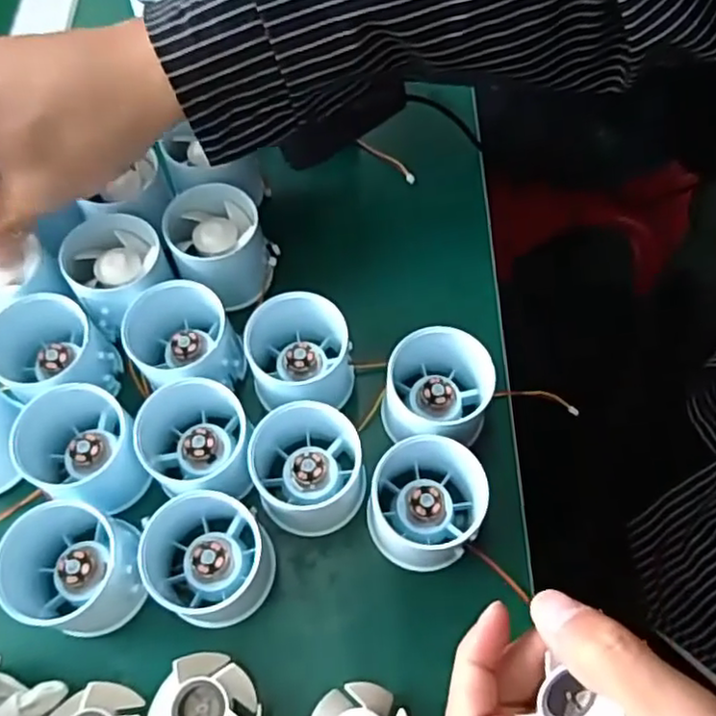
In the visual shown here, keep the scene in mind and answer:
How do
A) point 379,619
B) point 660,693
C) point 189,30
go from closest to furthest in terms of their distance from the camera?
point 660,693, point 189,30, point 379,619

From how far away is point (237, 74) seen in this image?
0.290 metres

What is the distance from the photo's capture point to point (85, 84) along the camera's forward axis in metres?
0.278

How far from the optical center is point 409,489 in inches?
12.64

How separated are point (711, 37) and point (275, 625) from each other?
0.354 m

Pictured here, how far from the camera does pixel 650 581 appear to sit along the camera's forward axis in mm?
476

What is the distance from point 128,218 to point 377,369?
161mm

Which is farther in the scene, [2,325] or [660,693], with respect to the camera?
[2,325]

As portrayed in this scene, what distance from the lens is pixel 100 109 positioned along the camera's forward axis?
0.928 ft

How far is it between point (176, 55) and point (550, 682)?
0.946ft

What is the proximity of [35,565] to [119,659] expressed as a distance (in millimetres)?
60

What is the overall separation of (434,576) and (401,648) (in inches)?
1.41

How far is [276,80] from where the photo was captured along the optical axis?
0.299m

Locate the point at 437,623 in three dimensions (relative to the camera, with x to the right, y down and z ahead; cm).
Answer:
(3.8, 12.6, 31.3)

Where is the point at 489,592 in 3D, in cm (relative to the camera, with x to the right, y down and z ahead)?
(6.3, 11.3, 31.9)

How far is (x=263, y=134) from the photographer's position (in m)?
0.319

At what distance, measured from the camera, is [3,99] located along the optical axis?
274mm

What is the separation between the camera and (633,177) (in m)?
0.746

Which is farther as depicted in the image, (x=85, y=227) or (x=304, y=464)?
(x=85, y=227)

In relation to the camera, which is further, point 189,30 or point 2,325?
point 2,325

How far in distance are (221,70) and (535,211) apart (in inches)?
22.25

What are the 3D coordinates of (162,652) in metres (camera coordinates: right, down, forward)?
(-0.093, 0.139, 0.313)

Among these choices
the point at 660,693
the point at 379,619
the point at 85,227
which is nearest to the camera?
the point at 660,693
